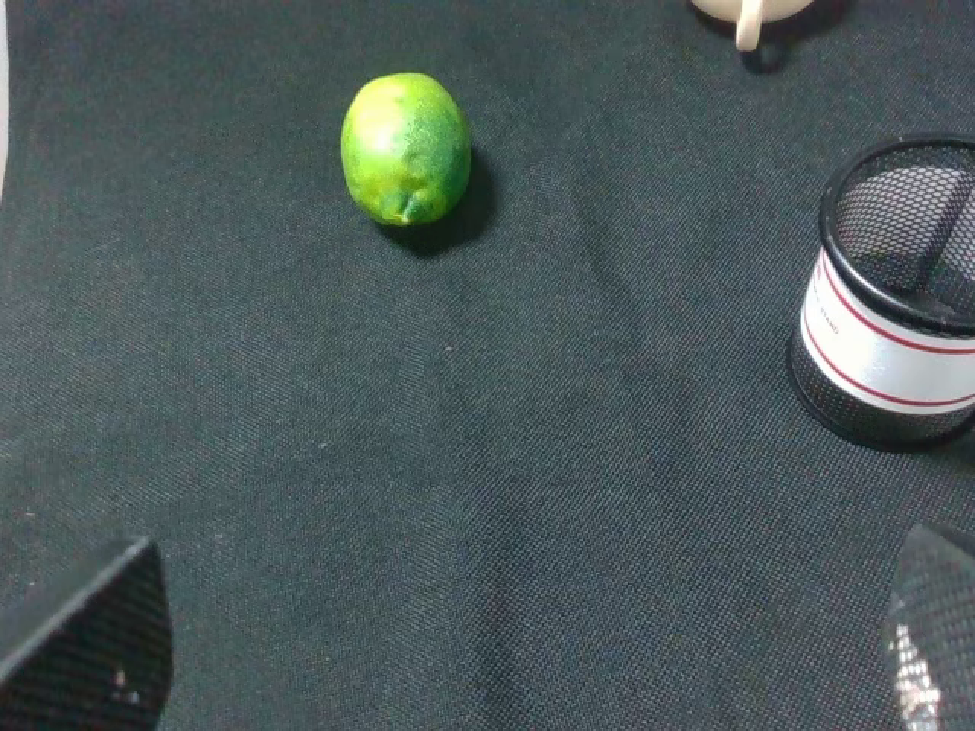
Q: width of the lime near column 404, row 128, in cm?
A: ~6.1 cm
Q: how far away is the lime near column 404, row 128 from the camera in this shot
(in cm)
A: ~43.0 cm
